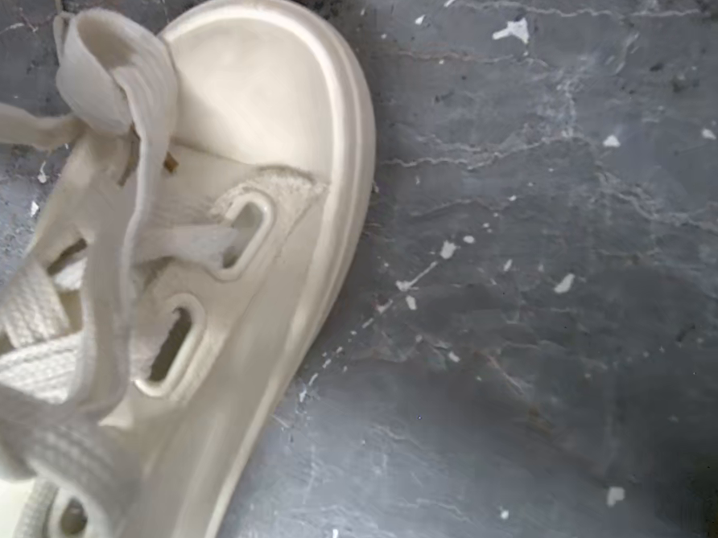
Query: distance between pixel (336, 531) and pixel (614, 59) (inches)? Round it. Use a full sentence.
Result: Measured point to point, pixel (336, 531) and pixel (614, 59) are 7 inches apart.
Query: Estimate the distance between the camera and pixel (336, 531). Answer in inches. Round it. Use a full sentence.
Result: Looking through the camera, pixel (336, 531) is about 7 inches away.
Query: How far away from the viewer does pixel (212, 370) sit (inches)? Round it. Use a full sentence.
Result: Pixel (212, 370) is at a depth of 5 inches.
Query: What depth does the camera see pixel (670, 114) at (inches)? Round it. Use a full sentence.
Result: The camera is separated from pixel (670, 114) by 8 inches.
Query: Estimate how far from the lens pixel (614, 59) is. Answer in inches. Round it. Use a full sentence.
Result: From where the picture was taken, pixel (614, 59) is about 8 inches away.
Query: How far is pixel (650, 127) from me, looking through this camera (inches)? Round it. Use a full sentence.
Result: The camera is separated from pixel (650, 127) by 8 inches.
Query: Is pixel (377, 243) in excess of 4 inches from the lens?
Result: Yes.
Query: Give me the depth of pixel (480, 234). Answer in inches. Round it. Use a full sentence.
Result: The photo places pixel (480, 234) at a depth of 8 inches.
